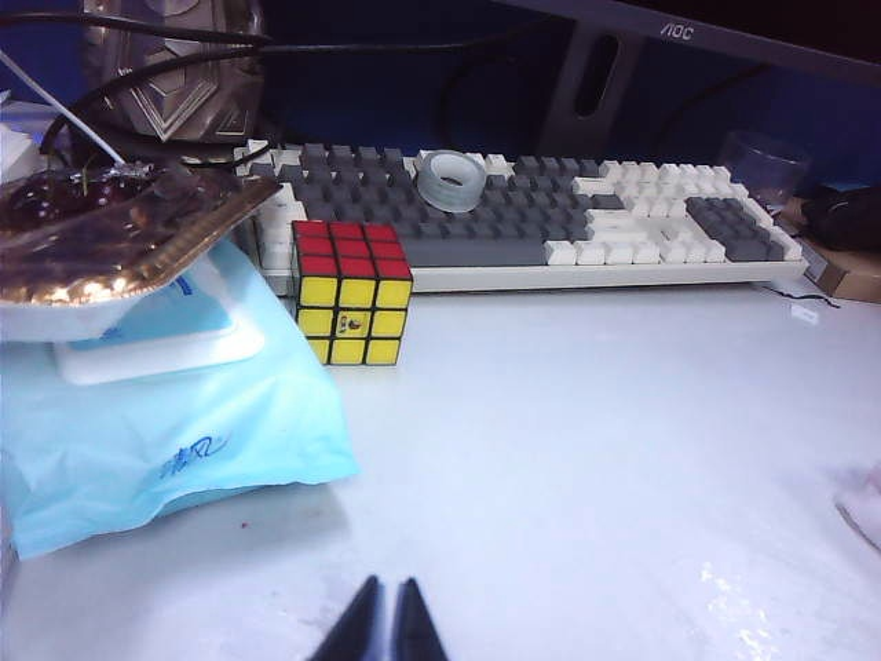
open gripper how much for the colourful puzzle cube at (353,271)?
About 5.5 centimetres
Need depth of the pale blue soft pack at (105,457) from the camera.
About 21.3 centimetres
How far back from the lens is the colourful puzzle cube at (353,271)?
About 30.0 centimetres
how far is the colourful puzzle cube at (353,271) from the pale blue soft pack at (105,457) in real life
About 13.2 centimetres
